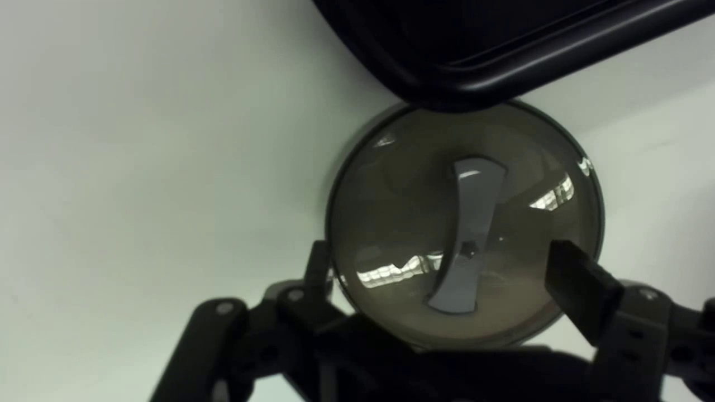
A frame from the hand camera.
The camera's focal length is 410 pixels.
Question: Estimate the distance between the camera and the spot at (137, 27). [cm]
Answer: Somewhere near 15.7 centimetres.

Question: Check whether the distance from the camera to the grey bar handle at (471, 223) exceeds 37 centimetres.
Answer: no

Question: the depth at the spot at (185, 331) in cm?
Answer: Roughly 10.1 centimetres.

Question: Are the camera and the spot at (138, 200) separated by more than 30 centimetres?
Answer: no

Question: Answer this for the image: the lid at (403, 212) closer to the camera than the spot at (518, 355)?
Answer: no

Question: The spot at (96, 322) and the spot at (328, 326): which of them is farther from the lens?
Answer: The spot at (96, 322), I'd say.

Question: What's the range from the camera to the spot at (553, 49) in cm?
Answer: Its depth is about 12.4 centimetres.

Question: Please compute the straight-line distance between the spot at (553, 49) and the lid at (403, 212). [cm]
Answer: 7.9 centimetres

